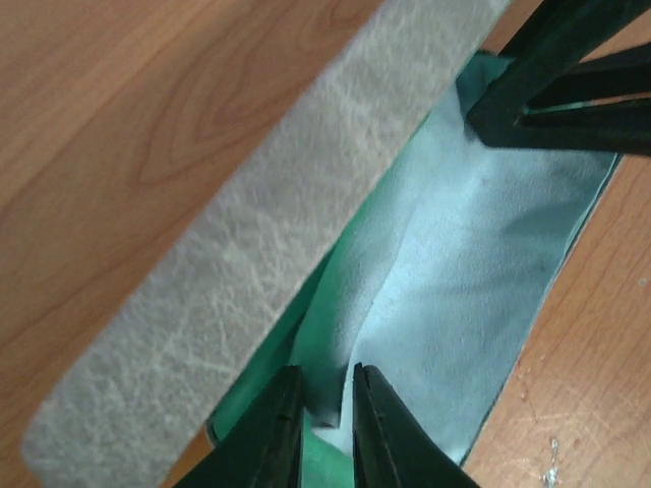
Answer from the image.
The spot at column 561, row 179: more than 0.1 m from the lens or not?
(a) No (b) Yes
(b) Yes
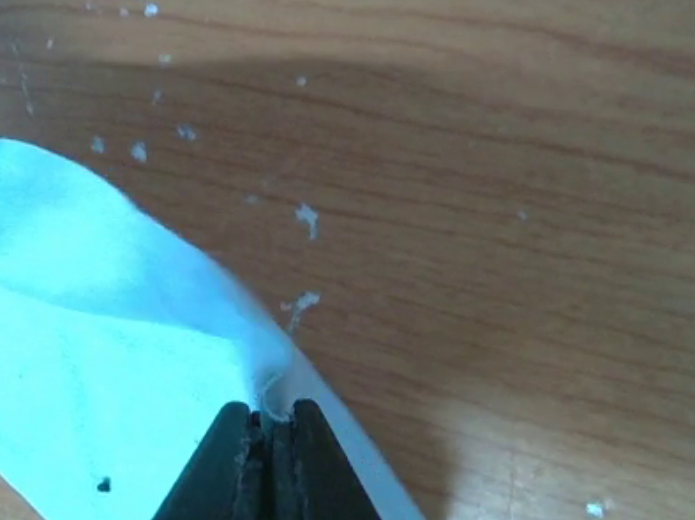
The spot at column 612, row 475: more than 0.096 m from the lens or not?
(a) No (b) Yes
(b) Yes
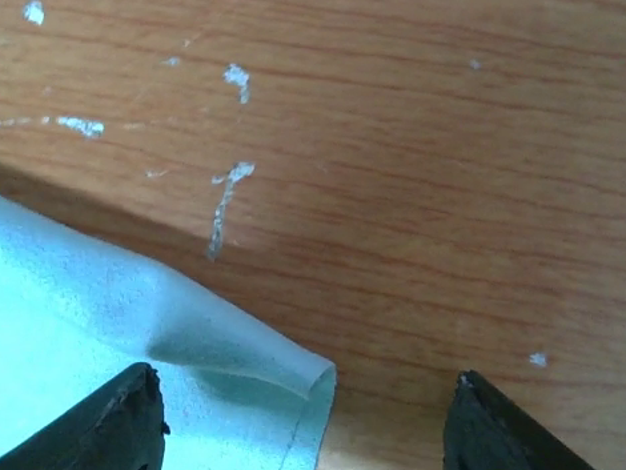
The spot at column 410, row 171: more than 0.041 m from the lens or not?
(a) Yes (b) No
(a) Yes
